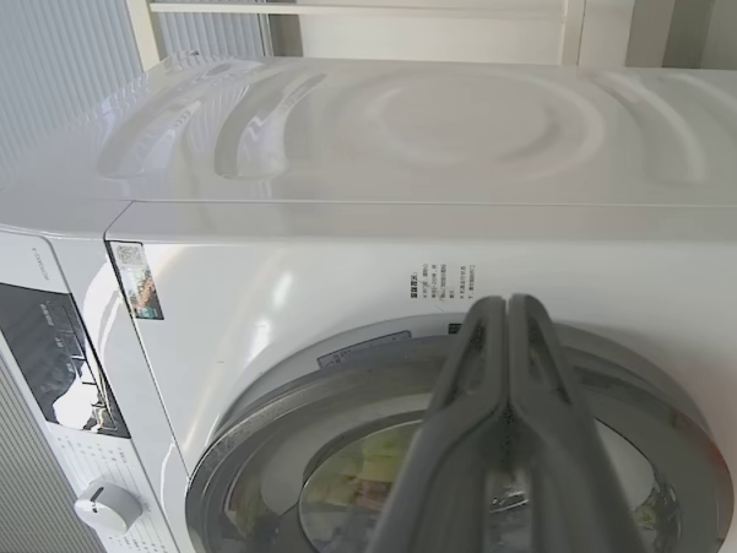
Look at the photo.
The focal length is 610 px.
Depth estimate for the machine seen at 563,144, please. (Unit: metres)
0.463
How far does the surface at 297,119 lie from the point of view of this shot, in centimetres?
53.6
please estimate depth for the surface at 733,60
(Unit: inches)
29.4
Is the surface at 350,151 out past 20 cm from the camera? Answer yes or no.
Yes.
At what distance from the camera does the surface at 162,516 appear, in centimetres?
59.2
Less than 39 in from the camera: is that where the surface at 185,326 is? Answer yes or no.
Yes.
